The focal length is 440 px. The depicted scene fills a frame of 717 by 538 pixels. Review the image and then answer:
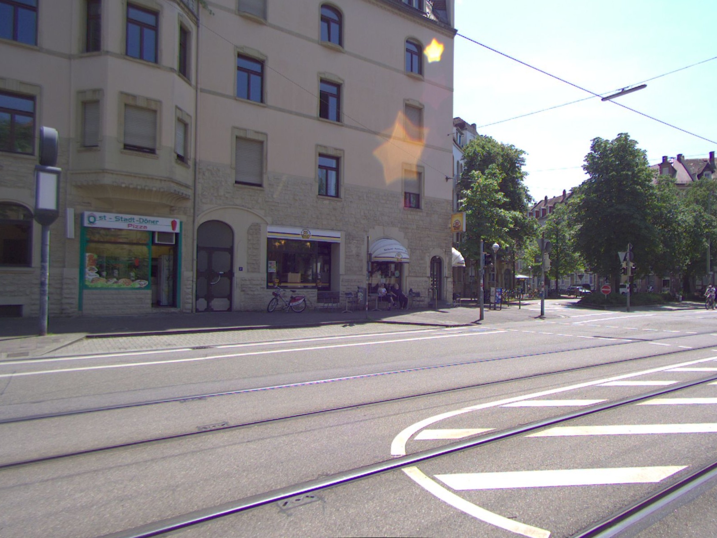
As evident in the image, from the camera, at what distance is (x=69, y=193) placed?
51.1 ft

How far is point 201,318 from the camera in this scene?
48.1 ft

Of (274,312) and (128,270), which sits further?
(128,270)

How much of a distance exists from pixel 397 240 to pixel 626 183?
2432 centimetres

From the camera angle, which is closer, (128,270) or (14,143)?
(14,143)

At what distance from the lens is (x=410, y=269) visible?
23459mm

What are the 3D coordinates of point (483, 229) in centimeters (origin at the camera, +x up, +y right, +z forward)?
(259, 849, 2947)

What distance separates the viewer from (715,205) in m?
43.3

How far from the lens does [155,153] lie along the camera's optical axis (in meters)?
16.0

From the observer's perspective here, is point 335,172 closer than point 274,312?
No

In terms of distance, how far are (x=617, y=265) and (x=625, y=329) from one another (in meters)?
23.2

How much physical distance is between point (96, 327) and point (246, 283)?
7073 mm

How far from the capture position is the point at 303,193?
2024 centimetres

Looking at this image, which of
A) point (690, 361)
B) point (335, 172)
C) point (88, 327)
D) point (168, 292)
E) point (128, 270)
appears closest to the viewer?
point (690, 361)

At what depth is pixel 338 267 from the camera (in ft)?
69.3

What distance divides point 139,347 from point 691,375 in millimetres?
10343

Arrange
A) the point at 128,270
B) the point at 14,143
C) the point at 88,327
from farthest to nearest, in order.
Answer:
the point at 128,270 → the point at 14,143 → the point at 88,327

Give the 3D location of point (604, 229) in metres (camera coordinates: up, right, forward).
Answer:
(2.98, 19.46, 33.77)

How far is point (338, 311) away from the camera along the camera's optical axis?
59.7 ft

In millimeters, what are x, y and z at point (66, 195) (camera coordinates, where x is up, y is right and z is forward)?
(2383, -9806, 15498)

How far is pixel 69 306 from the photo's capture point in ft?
50.9

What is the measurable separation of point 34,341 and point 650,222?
45.1 meters

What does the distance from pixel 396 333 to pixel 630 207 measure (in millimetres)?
28390
